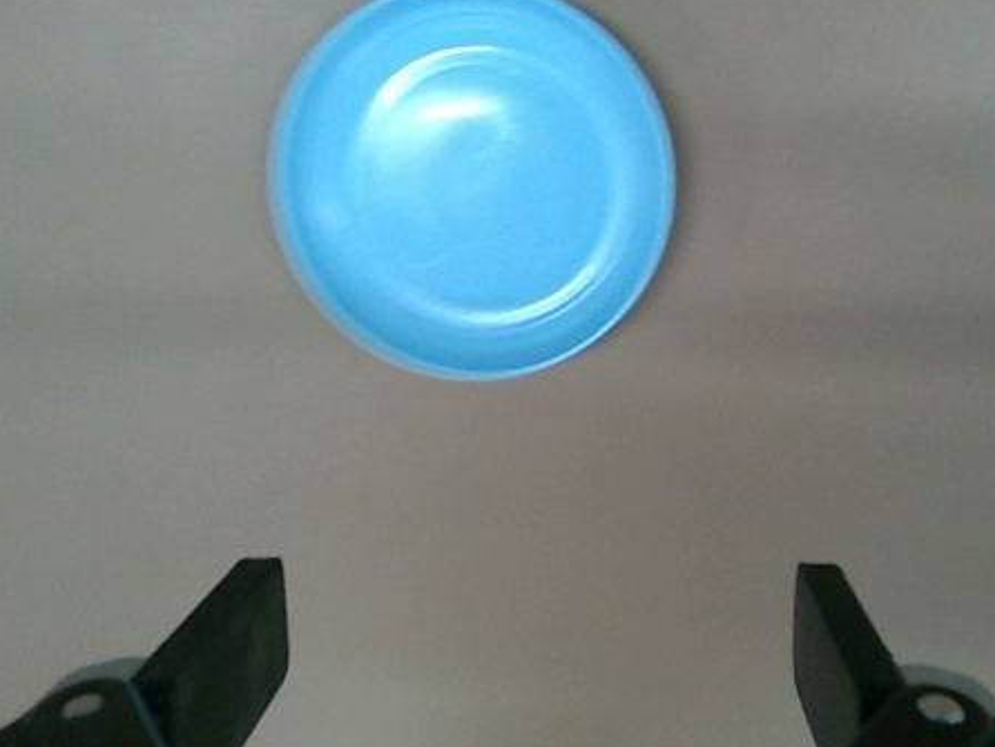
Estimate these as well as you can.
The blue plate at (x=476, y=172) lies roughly 0.313m from the fingertips.
